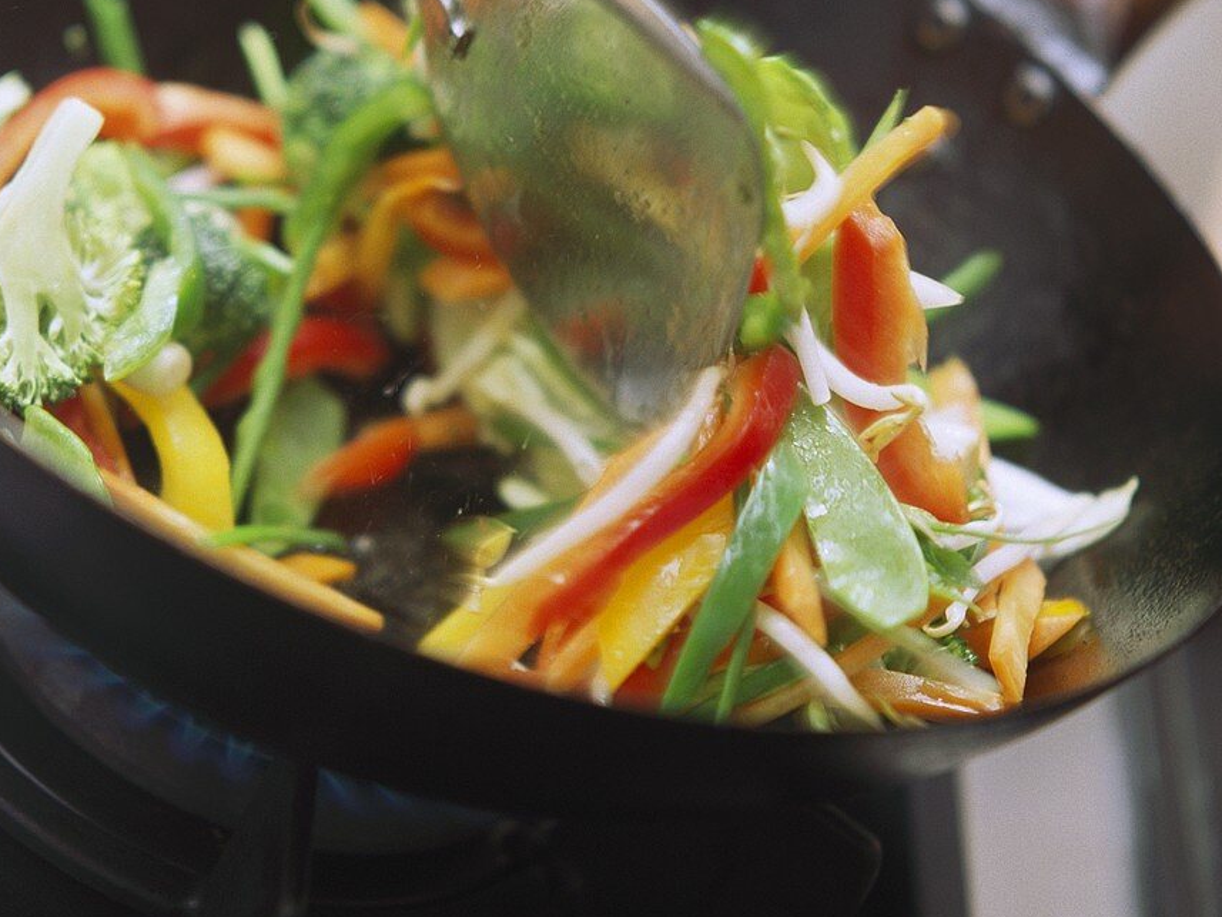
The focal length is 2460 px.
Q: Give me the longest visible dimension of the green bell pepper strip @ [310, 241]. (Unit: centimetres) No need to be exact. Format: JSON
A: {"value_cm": 9}
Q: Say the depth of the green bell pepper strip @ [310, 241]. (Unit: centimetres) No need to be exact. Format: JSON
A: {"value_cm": 50}
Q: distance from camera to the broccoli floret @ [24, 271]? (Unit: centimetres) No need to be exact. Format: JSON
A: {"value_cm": 44}
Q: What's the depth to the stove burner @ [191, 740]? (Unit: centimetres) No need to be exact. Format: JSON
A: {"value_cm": 44}
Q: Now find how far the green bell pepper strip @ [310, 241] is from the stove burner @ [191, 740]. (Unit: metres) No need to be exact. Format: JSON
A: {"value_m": 0.11}
